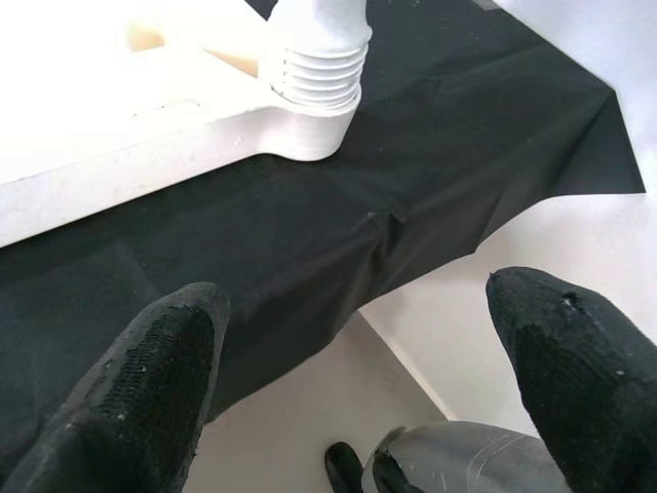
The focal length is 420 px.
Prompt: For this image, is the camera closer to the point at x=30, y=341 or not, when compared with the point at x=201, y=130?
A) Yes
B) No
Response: A) Yes

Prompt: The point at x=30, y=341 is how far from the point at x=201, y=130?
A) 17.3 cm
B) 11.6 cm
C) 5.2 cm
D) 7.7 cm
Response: B) 11.6 cm

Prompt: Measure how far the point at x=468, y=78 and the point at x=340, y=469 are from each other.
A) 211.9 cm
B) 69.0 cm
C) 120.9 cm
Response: B) 69.0 cm

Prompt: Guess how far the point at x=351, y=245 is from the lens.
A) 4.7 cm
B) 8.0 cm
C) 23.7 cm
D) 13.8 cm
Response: C) 23.7 cm

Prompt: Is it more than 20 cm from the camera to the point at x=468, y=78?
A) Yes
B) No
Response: A) Yes

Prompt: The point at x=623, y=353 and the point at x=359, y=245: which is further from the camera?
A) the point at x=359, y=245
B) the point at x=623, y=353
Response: A) the point at x=359, y=245

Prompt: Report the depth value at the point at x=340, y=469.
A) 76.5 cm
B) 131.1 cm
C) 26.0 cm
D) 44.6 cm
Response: A) 76.5 cm

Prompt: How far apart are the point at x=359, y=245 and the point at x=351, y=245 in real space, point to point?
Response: 0.6 cm

